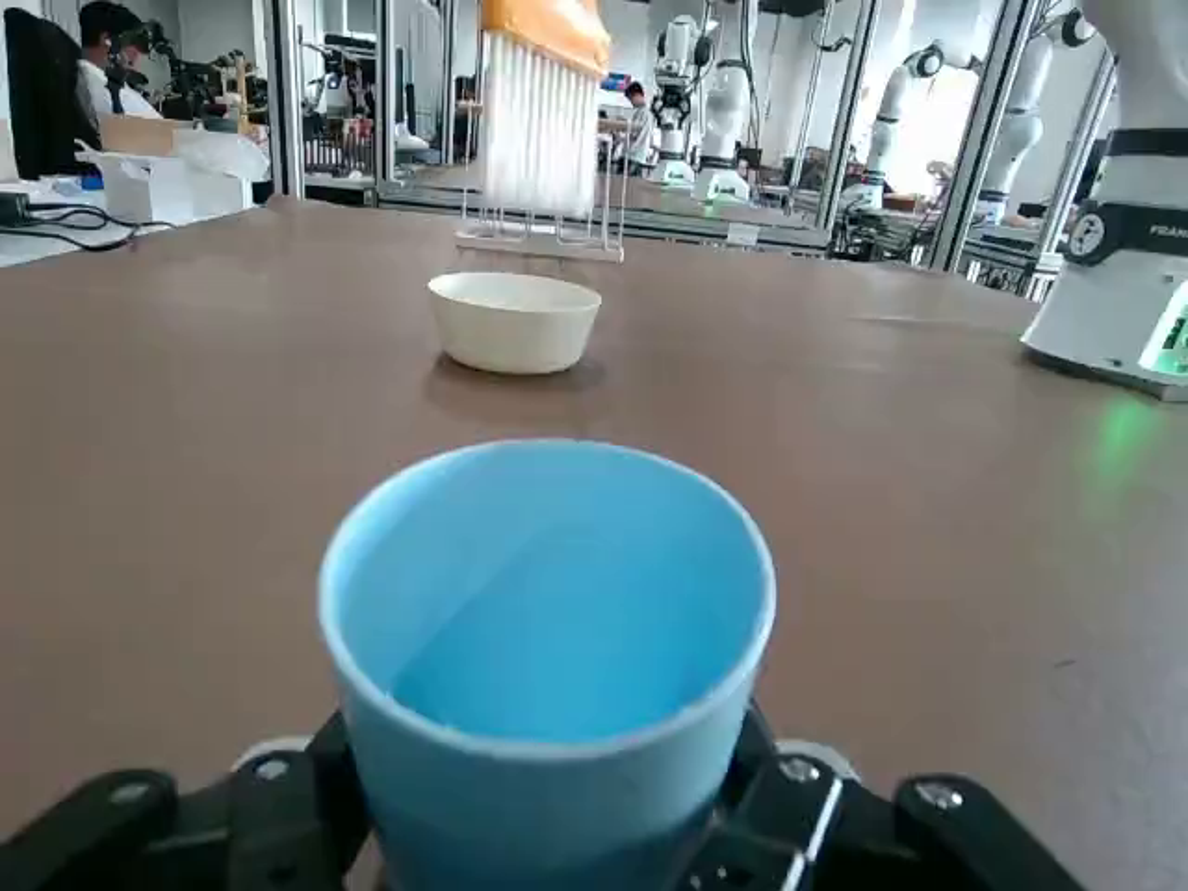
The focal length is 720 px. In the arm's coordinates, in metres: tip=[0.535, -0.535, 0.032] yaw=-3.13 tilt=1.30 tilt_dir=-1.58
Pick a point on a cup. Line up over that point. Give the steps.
Cup: pixel (550, 630)
Where the gripper would land: (559, 689)
Gap right in the image ≈ -0.003 m
Gap up in the image ≈ 0.004 m
Image right, in the arm's axes = (cos(yaw), sin(yaw)) = (cos(-3.13), sin(-3.13)) = (-1.000, -0.012)
Image up, in the arm's axes = (-sin(yaw), cos(yaw)) = (0.012, -1.000)
Move = gap right × image right + gap up × image up = -0.003 × (-1.000, -0.012) + 0.004 × (0.012, -1.000) = (0.003, -0.004) m
New position = tip + move = (0.535, -0.535) + (0.003, -0.004) = (0.538, -0.539) m
Length of the move = √(0.003² + (-0.004)²) = 0.005 m
Lined up already (within 0.02 m)? 0.005 < 0.02, so yes
